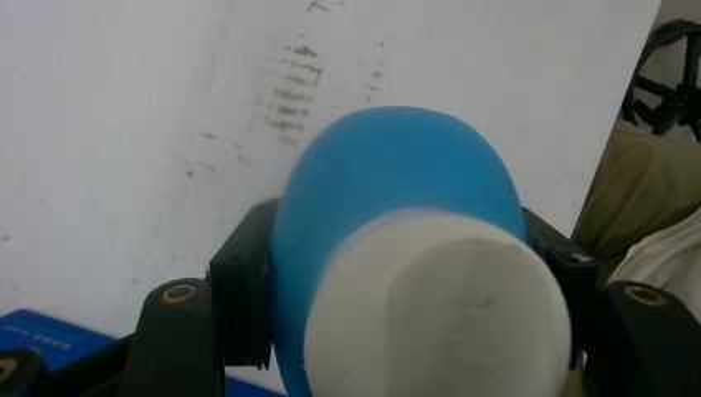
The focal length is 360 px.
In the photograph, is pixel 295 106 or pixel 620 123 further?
pixel 620 123

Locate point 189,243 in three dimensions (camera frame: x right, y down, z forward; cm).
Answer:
(-12.3, 3.4, 27.3)

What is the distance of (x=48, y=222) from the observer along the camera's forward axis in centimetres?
27.0

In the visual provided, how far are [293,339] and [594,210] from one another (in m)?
0.450

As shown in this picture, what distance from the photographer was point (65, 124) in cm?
26.5

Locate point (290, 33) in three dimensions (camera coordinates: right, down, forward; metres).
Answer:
(-0.045, -0.121, 0.263)

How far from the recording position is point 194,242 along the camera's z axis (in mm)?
273

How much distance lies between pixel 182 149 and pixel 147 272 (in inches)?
3.86

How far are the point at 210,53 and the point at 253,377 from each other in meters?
0.249

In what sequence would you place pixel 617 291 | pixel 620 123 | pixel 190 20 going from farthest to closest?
1. pixel 620 123
2. pixel 190 20
3. pixel 617 291

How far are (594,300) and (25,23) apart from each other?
1.220ft

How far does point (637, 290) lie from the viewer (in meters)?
0.071

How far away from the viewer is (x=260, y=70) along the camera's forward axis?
26.4 centimetres

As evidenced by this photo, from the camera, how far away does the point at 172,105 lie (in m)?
0.265

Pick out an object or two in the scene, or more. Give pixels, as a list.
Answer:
- bottle (389, 191)

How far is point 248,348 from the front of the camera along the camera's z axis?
0.248 ft

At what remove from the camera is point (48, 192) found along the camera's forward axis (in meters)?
0.269

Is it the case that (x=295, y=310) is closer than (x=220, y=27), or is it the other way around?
(x=295, y=310)
